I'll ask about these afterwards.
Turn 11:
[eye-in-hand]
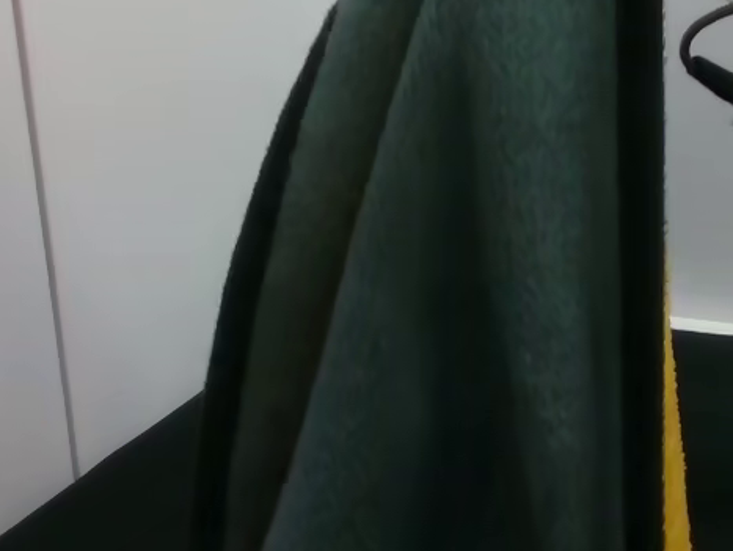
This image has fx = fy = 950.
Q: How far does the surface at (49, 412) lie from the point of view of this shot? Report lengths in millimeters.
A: 529 mm.
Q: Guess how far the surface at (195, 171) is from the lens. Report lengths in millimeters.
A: 630 mm.
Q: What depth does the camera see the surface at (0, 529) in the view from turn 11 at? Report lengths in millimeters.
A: 508 mm.
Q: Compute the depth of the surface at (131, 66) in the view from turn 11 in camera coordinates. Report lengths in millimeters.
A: 558 mm.
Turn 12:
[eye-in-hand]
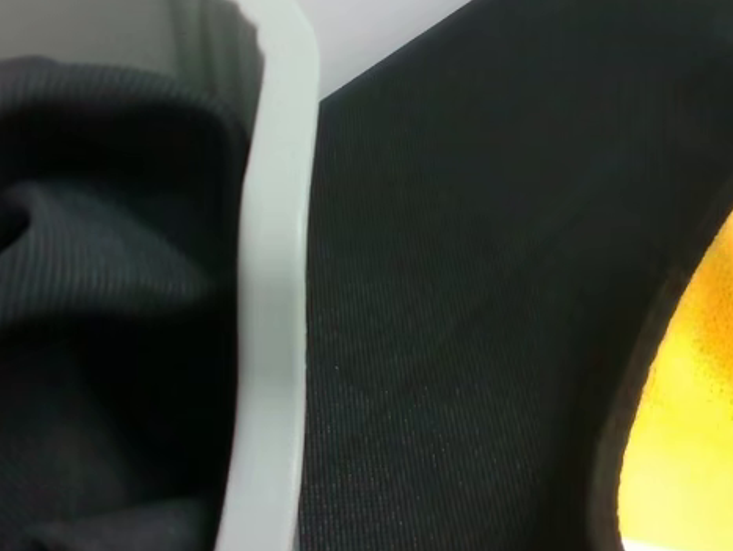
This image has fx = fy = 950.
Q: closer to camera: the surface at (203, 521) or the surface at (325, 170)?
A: The surface at (203, 521).
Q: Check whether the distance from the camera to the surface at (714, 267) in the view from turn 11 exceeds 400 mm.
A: Yes.
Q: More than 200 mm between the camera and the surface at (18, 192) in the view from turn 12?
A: No.
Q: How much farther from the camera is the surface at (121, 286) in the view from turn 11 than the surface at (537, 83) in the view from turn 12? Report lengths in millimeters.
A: 106 mm.
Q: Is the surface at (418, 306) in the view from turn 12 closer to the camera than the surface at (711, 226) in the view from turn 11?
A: Yes.
